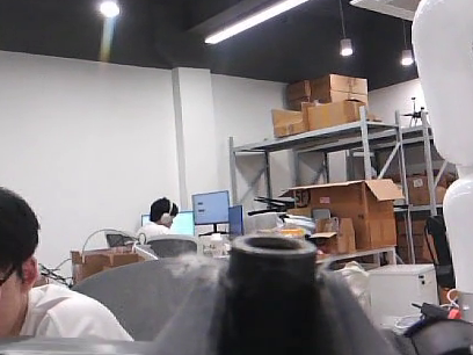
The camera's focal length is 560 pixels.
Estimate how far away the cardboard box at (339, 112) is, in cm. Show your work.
Real size ≈ 41.9 cm
Edge pixels: (307, 118), (358, 110)
Apparent size = √((358 − 307)² + (118 − 110)²) = 52 px
Depth = focal length × real size ÷ apparent size = 560 × 41.9 ÷ 52 = 451.2 cm
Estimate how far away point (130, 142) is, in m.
4.297
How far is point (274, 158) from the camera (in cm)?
510.0
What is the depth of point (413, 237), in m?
4.448
